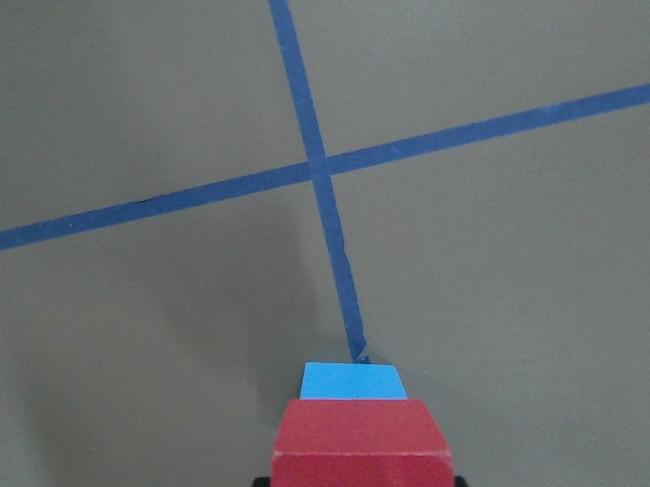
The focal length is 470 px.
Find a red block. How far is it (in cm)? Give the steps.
Pixel: (348, 441)
Edges: (275, 443), (446, 443)
Apparent size = 446 − 275 = 171 px
Actual size ≈ 4.9 cm
Distance = focal length × actual size / apparent size = 470 × 4.9 / 171 = 13.5 cm
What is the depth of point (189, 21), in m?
0.243
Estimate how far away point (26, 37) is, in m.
0.243
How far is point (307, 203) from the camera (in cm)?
25.2
